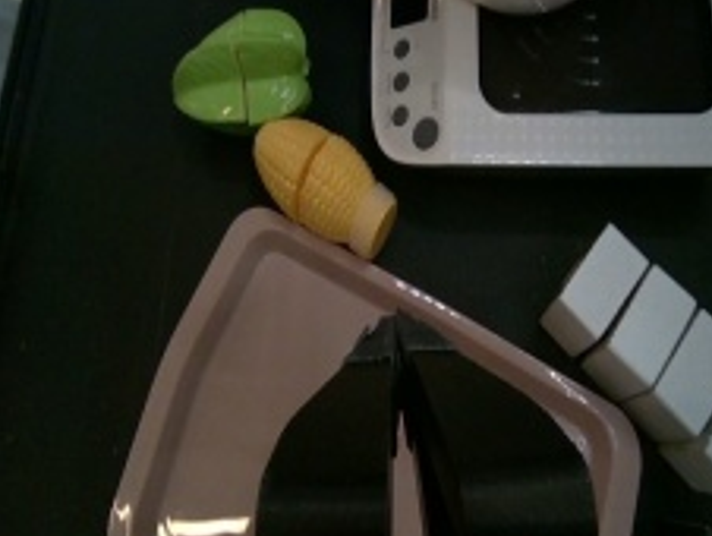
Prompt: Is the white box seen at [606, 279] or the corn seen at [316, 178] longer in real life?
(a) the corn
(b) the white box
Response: (a)

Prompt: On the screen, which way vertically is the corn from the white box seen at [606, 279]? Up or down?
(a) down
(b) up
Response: (b)

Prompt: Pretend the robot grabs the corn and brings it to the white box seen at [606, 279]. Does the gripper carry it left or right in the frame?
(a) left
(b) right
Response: (b)

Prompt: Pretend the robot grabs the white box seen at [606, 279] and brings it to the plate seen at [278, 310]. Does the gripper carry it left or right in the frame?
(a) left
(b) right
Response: (a)

